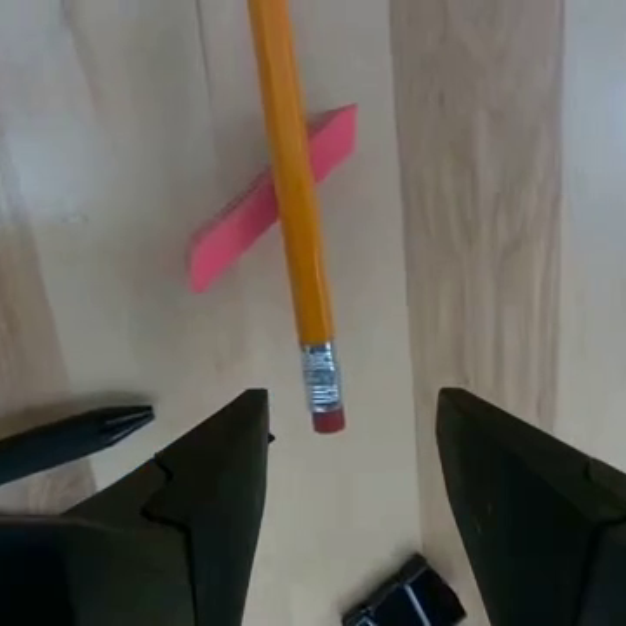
In the wrist camera frame, the gripper points at the orange pencil seen at (289, 192) by going up.
The distance from the camera to the orange pencil seen at (289, 192) is 4 inches.
